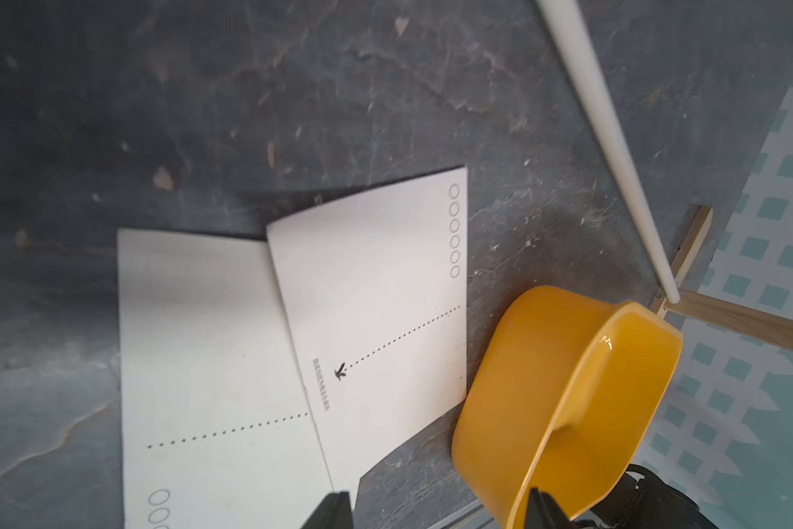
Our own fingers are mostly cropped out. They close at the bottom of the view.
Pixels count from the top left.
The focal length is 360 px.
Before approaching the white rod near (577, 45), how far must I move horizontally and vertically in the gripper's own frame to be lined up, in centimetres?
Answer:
6.8 cm right / 11.6 cm up
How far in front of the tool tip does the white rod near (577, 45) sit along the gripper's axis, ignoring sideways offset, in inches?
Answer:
5.6 in
